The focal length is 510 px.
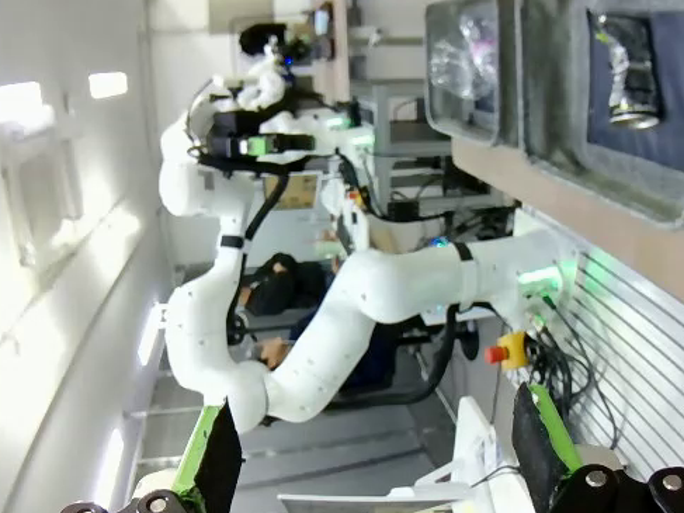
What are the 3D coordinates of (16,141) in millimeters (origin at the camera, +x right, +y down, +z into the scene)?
(-1738, -622, 2321)

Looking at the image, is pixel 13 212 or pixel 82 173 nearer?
pixel 13 212

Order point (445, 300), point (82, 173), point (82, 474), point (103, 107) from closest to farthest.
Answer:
point (445, 300), point (82, 474), point (82, 173), point (103, 107)

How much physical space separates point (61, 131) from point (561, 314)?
10.296 feet

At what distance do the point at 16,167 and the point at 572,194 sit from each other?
265.7 cm

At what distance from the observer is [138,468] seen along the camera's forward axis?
334.8 centimetres

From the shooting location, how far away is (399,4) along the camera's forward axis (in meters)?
3.784

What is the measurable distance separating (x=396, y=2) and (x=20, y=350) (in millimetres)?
3664

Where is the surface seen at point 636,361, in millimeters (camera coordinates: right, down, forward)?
(455, 161, 694)

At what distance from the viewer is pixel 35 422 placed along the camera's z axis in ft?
7.110

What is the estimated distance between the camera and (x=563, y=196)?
25.01 inches

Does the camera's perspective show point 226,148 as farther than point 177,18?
No

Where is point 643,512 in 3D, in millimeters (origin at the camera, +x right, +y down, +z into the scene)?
(60, 51, 81)

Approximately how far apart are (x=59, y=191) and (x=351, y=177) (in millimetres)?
1829

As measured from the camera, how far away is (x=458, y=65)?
2.603 ft

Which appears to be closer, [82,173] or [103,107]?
[82,173]

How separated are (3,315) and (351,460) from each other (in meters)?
2.917

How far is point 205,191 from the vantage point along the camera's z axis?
883 mm

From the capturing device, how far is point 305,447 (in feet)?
13.481

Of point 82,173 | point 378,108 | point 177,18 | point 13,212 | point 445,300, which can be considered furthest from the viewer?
point 177,18

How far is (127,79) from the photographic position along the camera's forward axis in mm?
4521

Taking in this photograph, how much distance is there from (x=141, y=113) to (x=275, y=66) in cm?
323.7

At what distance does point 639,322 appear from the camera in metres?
0.683
